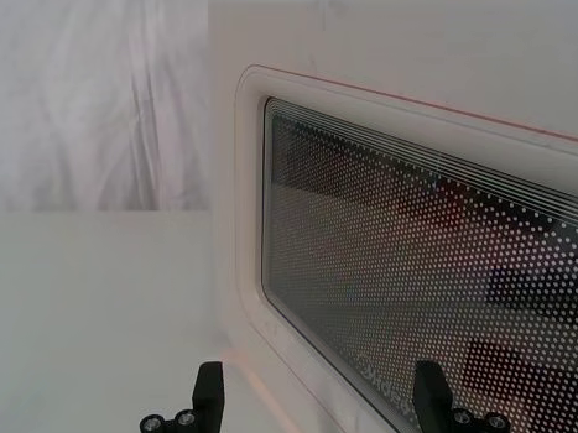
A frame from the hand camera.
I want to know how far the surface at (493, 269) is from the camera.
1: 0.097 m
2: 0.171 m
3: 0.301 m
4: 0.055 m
2
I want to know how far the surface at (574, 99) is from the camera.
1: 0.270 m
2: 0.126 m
2
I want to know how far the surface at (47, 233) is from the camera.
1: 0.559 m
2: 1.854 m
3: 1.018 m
1
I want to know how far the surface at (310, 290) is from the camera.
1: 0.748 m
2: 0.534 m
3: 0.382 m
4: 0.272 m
4
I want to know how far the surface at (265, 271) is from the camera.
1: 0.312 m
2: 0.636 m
1
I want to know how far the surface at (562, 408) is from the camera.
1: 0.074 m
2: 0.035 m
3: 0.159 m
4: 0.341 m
3
